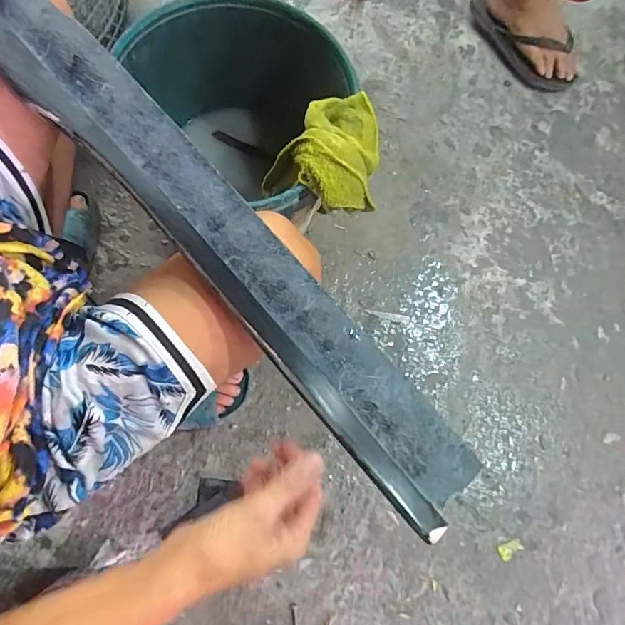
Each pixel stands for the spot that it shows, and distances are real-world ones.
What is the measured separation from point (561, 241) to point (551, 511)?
480 millimetres

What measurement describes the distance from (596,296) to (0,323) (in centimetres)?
94.0

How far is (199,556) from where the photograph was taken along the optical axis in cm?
30.0

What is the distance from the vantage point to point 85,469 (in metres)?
0.391

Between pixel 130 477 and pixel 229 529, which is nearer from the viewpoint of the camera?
pixel 229 529

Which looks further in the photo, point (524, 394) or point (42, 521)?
point (524, 394)

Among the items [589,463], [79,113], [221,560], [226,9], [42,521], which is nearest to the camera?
[221,560]

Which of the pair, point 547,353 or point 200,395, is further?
point 547,353

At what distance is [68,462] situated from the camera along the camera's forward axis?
38.1 cm

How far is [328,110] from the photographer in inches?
20.72

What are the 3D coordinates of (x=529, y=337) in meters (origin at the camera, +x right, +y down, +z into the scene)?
(0.383, 0.040, 0.835)

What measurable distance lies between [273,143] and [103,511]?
0.655 metres

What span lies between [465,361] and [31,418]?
26.66 inches

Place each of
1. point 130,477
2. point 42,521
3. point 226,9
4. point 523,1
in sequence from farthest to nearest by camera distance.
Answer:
point 523,1
point 130,477
point 226,9
point 42,521

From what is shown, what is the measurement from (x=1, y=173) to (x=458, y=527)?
31.79 inches

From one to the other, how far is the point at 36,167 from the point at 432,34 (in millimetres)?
875

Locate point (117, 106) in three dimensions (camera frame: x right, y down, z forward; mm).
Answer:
(-180, -191, 384)

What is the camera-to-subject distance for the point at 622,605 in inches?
29.92

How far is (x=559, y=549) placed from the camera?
767 millimetres

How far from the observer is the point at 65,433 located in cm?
36.9

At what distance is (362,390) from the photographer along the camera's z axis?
1.207 feet

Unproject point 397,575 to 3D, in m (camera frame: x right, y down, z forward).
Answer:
(0.126, 0.402, 0.726)

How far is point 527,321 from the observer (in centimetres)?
84.1
